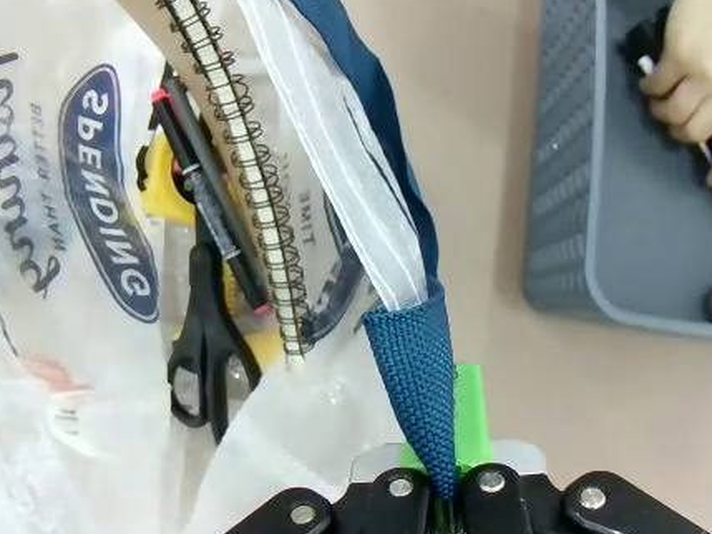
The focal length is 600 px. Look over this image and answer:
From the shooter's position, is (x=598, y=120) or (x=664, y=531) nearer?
(x=664, y=531)

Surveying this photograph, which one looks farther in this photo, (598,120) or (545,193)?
(545,193)

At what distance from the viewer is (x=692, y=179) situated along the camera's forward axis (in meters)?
0.372

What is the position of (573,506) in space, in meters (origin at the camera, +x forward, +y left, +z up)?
(0.092, -0.037, -0.041)

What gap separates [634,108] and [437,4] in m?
0.156

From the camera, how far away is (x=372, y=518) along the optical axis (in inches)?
3.76

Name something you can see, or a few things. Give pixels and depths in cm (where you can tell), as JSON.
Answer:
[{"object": "marker", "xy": [196, 193]}, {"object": "navy handle strap", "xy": [412, 360], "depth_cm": 11.3}]

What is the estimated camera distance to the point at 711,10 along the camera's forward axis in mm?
284

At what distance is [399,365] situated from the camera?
11.3 cm

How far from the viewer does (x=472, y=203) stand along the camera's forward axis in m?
0.376

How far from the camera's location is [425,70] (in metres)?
0.387

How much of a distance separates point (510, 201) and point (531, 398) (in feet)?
0.415

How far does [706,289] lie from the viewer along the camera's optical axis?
1.193 feet

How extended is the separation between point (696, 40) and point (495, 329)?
216mm

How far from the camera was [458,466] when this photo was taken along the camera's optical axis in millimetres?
112

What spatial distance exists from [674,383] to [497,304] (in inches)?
5.56

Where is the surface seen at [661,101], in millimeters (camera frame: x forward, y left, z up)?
(345, -196, 108)

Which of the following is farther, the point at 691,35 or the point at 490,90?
the point at 490,90
